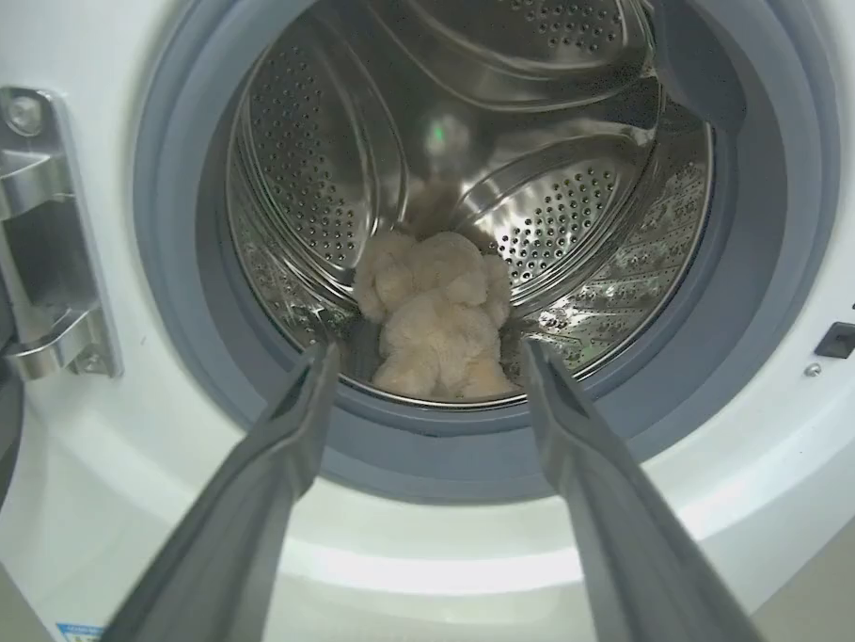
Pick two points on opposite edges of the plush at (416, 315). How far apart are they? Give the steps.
Actual size ≈ 18.1 cm
Endpoints: (366, 318), (509, 310)
Apparent size = √((509 - 366)² + (318 - 310)²) = 143 px
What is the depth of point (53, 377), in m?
0.24
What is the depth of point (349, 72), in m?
0.50
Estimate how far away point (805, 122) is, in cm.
18.7
